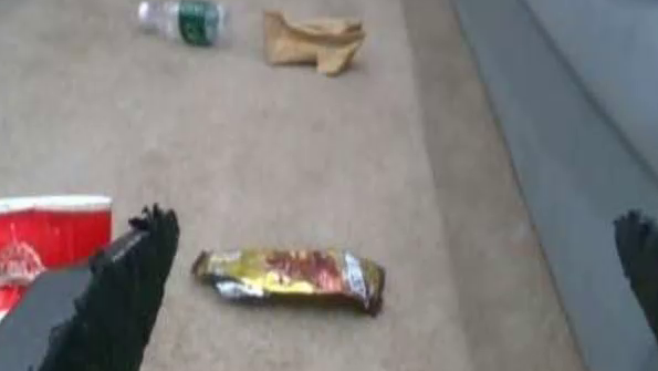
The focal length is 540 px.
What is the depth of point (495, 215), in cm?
70.7
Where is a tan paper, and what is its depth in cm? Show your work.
Pixel: (322, 42)
Edges: (264, 40), (358, 49)
Span in the image = √((358 - 264)² + (49 - 40)²) = 94 px
Physical span ≈ 17.1 cm
Distance = focal length · physical span / span in the image = 540 · 17.1 / 94 = 98.2 cm
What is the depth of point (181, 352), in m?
0.503
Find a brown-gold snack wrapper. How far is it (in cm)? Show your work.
Pixel: (252, 275)
Edges: (193, 264), (383, 285)
Span in the image = √((383 - 193)² + (285 - 264)²) = 191 px
Physical span ≈ 20.4 cm
Distance = focal length · physical span / span in the image = 540 · 20.4 / 191 = 57.7 cm
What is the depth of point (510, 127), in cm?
80.2
